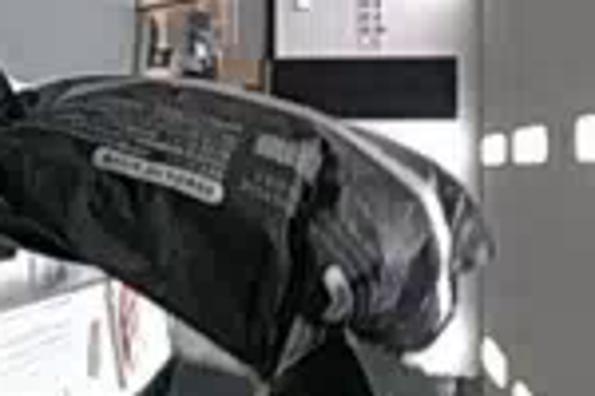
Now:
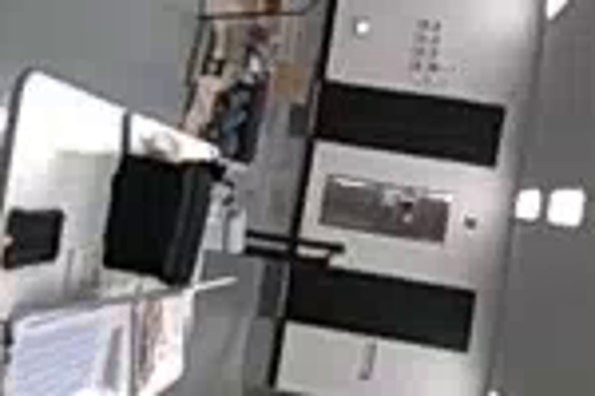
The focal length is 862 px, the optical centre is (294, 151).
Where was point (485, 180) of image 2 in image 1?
[449, 132]
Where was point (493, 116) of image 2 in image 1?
[447, 68]
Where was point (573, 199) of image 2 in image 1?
[535, 136]
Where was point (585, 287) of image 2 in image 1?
[559, 219]
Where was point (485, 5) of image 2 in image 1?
out of view
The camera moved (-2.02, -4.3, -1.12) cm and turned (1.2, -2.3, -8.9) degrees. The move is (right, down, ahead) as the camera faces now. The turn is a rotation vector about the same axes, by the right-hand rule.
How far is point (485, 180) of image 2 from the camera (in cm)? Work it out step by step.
Same point in image 1: (449, 132)
Lens distortion: small
Without the rotation = (449, 132) rotated by (-1.2, 2.3, 8.9) degrees = (485, 177)
Shift in y = 177 − 180 = -3 px, too small to triangulate
Depth ≈ 987.5 cm
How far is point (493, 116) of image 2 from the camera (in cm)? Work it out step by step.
Same point in image 1: (447, 68)
Lens distortion: small
Without the rotation = (447, 68) rotated by (-1.2, 2.3, 8.9) degrees = (492, 113)
Shift in y = 113 − 116 = -3 px, too small to triangulate
Depth ≈ 987.1 cm
